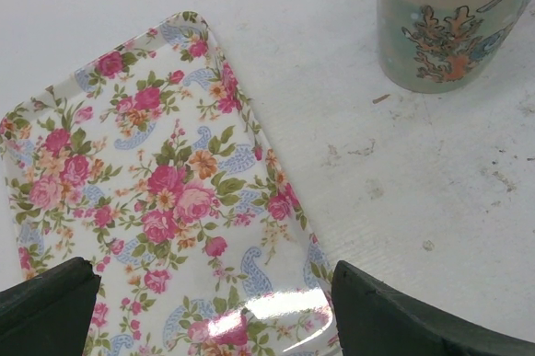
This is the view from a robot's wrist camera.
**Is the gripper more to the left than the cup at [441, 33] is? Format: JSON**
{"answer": true}

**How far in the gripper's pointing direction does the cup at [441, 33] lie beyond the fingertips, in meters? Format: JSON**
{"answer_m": 0.135}

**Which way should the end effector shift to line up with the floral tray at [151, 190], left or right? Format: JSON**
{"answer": "left"}

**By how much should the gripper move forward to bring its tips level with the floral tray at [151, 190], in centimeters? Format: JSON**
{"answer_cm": 13.5}

